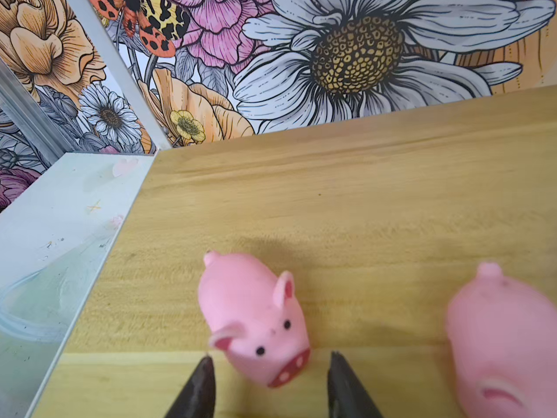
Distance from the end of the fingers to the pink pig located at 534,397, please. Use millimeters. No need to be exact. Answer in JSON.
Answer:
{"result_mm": 68}
